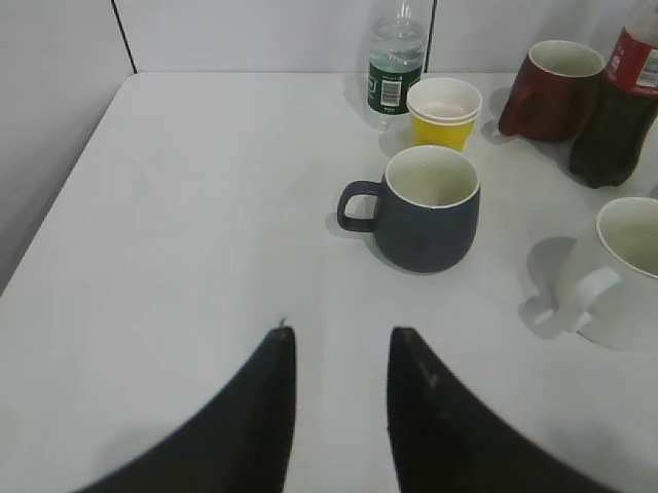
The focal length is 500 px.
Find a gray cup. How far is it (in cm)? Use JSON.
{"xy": [425, 209], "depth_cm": 39.1}
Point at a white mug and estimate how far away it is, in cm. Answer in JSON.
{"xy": [614, 274], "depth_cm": 34.0}
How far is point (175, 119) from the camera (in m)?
0.606
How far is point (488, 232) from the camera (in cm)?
47.6
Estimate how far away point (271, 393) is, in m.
0.087
